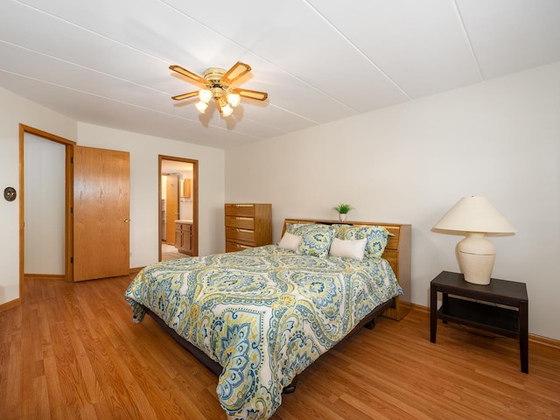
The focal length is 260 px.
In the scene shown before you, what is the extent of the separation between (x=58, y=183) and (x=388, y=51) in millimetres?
5043

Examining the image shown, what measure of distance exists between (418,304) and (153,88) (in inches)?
151

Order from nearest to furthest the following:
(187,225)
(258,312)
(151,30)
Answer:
(258,312), (151,30), (187,225)

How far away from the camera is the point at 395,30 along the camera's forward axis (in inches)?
71.1

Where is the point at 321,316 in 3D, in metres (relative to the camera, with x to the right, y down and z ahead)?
(0.28, 0.72, 1.74)

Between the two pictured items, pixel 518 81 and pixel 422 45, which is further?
pixel 518 81

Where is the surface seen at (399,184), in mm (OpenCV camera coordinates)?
(1476, -319, 3162)

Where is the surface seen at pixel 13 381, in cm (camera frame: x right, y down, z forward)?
(-184, 118, 177)

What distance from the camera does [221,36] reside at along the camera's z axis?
1857 millimetres

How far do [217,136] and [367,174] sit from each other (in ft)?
9.14

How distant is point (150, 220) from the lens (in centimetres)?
478

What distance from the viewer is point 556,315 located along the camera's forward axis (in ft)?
7.39

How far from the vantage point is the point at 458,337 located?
2420 mm

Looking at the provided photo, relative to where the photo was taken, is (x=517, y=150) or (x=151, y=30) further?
(x=517, y=150)

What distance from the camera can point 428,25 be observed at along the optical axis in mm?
1771

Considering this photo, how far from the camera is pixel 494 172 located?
2520 millimetres

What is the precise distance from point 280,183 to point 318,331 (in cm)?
318

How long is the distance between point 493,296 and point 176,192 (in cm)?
758

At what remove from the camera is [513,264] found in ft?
8.00

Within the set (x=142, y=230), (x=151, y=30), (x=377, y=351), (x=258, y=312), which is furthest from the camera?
(x=142, y=230)

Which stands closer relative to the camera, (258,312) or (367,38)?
(258,312)

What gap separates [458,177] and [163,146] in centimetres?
472

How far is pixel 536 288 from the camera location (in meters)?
2.34
